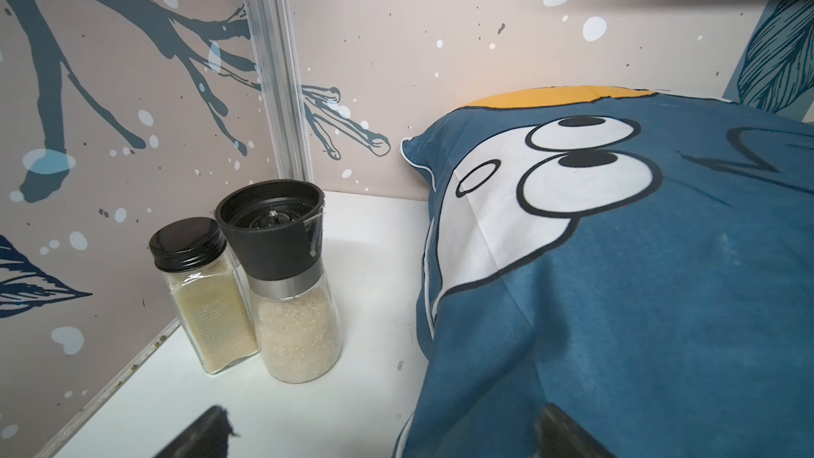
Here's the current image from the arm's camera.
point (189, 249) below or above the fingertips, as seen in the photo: above
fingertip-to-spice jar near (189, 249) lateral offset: 0.113 m left
